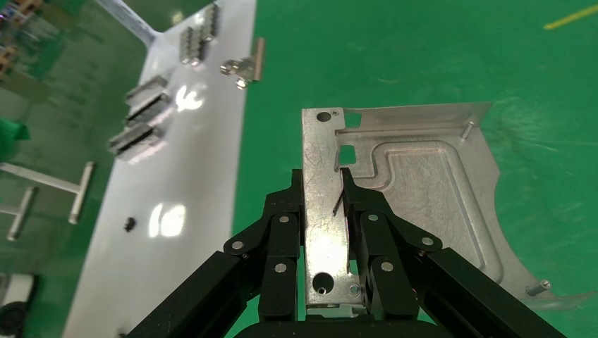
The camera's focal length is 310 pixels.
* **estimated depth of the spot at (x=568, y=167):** 21.0 cm.
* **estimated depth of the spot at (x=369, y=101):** 30.4 cm.
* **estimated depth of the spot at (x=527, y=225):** 20.7 cm.
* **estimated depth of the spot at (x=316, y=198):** 14.4 cm.
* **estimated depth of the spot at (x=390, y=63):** 31.0 cm.
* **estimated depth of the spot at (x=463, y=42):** 28.2 cm.
